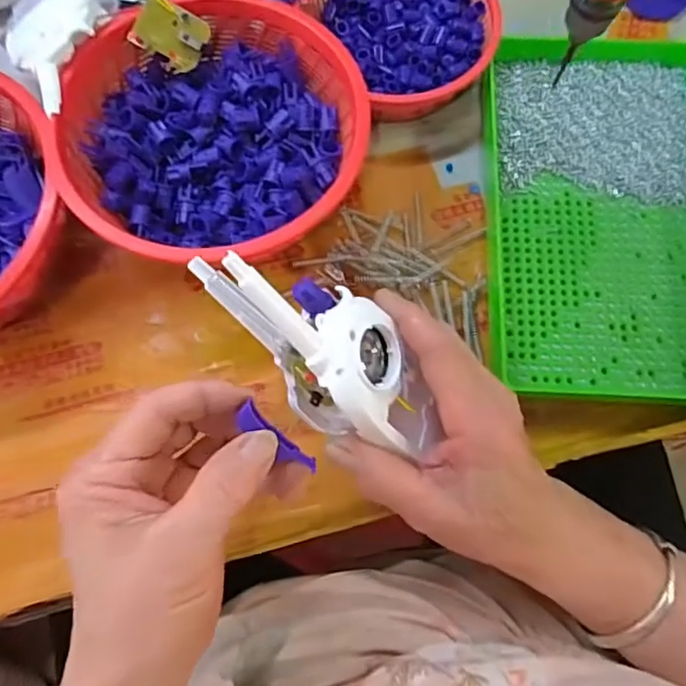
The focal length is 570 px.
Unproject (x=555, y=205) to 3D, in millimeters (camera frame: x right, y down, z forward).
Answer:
(141, -92, 375)

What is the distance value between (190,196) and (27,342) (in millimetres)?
142

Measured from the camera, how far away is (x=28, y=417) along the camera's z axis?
0.352m

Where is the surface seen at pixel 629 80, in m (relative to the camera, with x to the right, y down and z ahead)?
(0.198, -0.183, 0.386)

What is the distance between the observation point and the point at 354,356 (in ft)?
0.818

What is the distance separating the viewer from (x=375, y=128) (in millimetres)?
406

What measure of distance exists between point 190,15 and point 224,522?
0.983 ft

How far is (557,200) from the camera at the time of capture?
376 mm

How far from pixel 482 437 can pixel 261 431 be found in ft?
0.326

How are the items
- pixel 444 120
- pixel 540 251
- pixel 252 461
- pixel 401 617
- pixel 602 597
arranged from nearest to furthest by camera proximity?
pixel 252 461 < pixel 602 597 < pixel 401 617 < pixel 540 251 < pixel 444 120

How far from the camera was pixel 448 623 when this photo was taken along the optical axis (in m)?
0.325

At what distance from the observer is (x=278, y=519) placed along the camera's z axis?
0.342 meters

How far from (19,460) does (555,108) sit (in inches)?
16.47

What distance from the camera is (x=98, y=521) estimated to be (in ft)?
0.715

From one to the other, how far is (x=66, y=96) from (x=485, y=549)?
0.342 metres

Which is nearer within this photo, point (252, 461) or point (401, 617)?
point (252, 461)

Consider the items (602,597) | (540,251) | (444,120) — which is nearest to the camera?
(602,597)

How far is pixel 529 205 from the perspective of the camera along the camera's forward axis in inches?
14.77

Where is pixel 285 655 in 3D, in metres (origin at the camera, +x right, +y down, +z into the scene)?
(-0.032, 0.168, 0.318)

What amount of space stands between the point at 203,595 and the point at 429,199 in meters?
0.286

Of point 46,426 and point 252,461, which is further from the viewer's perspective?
point 46,426

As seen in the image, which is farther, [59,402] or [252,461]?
[59,402]

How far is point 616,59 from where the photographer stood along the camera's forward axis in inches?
15.34
